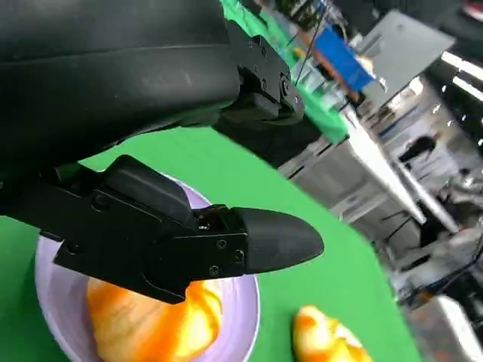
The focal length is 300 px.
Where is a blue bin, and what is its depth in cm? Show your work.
Position in the image: (329, 43)
Edges: (320, 34), (365, 85)
Size in the image = sqrt((365 - 320)**2 + (85 - 34)**2) = 68 px
True size ~ 23.7 cm
Distance from the camera = focal length * true size / size in the image = 300 * 23.7 / 68 = 104.6 cm
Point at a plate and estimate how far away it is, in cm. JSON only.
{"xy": [61, 286], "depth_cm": 19.5}
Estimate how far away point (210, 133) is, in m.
0.505
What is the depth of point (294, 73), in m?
0.933
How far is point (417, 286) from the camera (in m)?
2.146
